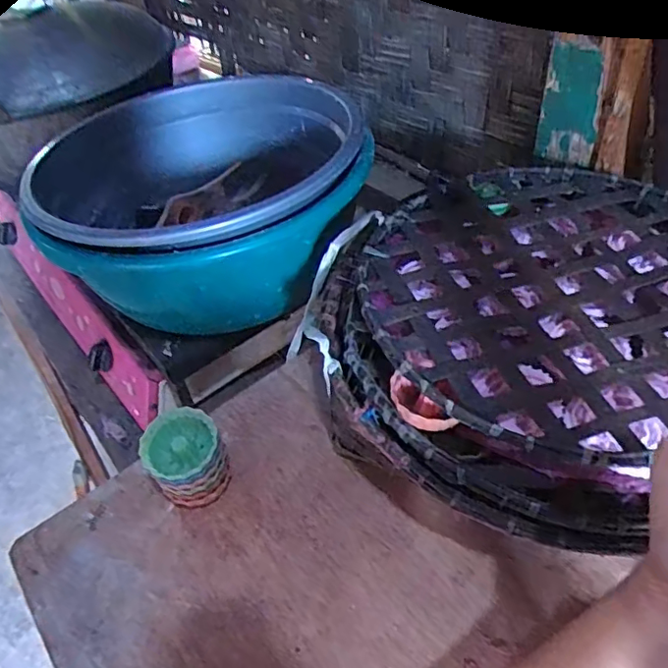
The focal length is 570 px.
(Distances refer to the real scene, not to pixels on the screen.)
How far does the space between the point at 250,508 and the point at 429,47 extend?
75.6 centimetres

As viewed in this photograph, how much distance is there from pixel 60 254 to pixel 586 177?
57.8 centimetres

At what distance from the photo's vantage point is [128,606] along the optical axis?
1.482 ft

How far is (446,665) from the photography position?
16.47 inches

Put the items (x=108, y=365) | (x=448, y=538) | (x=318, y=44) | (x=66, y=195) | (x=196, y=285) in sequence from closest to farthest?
(x=448, y=538), (x=196, y=285), (x=66, y=195), (x=108, y=365), (x=318, y=44)

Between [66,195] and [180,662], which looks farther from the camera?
[66,195]

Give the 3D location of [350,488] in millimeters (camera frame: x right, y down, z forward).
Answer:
(14, 137, 506)

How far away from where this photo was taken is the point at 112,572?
47.3 cm

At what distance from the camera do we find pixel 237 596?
0.455 m

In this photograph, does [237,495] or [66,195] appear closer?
[237,495]

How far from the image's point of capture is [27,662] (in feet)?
4.397

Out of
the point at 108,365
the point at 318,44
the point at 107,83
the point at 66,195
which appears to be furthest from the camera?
the point at 318,44

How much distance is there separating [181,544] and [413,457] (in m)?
0.214

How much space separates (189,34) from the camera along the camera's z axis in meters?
1.506

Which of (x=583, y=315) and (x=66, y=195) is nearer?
(x=583, y=315)

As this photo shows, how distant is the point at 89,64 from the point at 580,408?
95.3 centimetres

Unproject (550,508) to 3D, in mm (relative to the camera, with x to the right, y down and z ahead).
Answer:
(146, 117, 385)

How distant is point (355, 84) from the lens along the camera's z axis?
3.516 ft

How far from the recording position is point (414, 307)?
48.5 centimetres

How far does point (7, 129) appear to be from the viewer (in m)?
0.905

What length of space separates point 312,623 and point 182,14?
1.476 m

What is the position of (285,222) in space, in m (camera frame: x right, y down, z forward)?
(-0.052, -0.119, 0.608)

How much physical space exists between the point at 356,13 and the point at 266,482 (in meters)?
0.820
